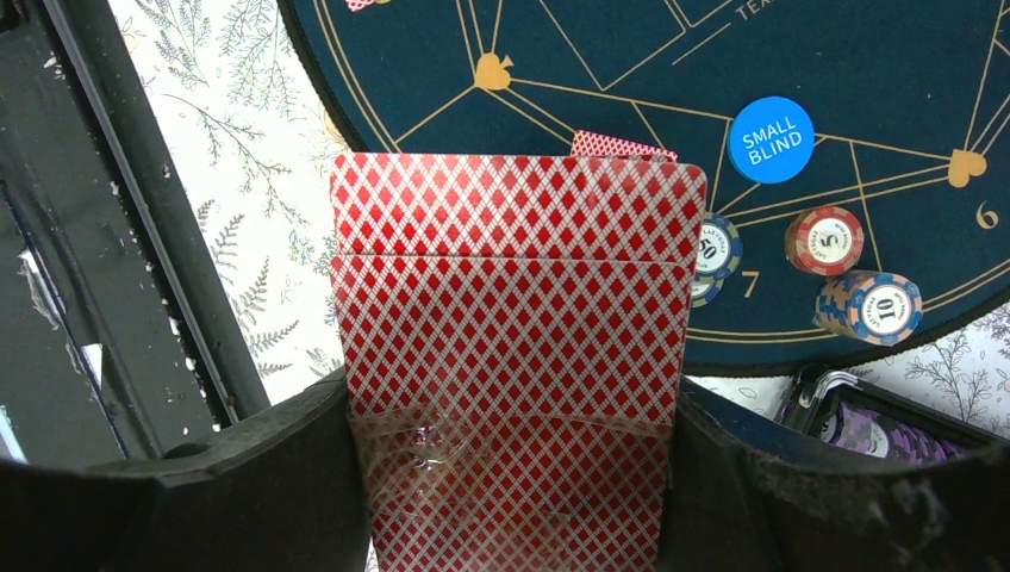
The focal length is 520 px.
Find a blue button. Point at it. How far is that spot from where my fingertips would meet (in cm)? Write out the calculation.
Where the fingertips would meet: pixel (507, 355), depth ≈ 14.9 cm
Blue button: pixel (770, 142), depth ≈ 30.2 cm
Ahead = object depth - fingertip depth = 30.2 - 14.9 = 15.3 cm
Right of the fingertips ≈ 15.4 cm
Down from the fingertips ≈ -10.6 cm
Total distance = √(ahead² + right² + down²) = √(15.3² + 15.4² + (-10.6)²) = 24.2 cm
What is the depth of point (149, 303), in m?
0.316
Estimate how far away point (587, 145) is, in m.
0.304
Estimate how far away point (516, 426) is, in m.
0.100
